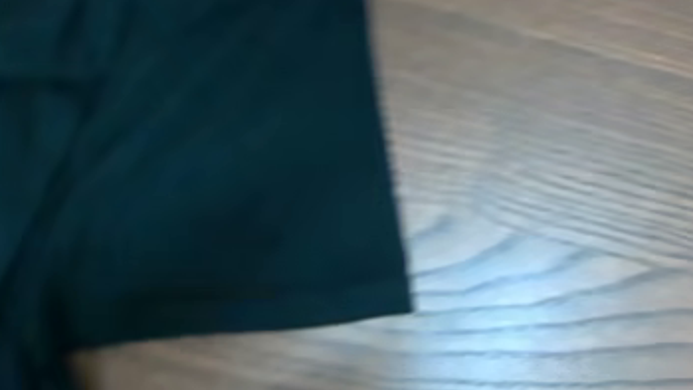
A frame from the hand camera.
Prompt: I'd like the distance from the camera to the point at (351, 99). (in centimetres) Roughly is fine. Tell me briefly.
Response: The depth is 27cm.

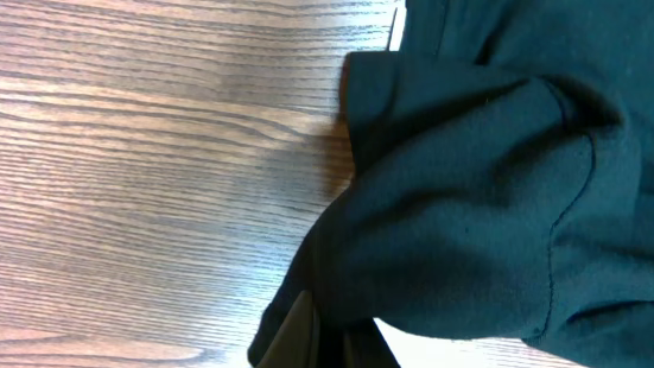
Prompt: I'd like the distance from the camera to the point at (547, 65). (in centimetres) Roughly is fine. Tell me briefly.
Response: The depth is 19cm.

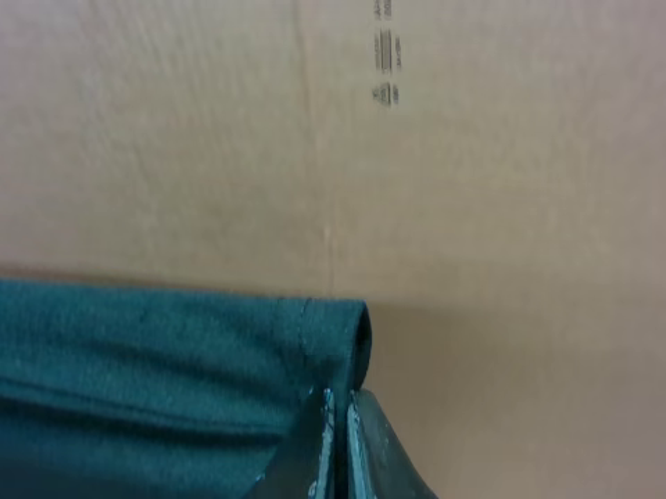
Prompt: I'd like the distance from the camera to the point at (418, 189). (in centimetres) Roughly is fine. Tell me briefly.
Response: The depth is 29cm.

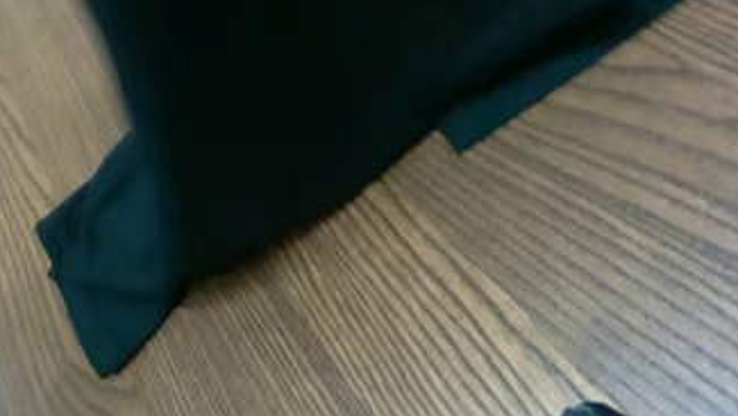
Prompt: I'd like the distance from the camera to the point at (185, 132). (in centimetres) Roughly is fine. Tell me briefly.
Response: The depth is 30cm.

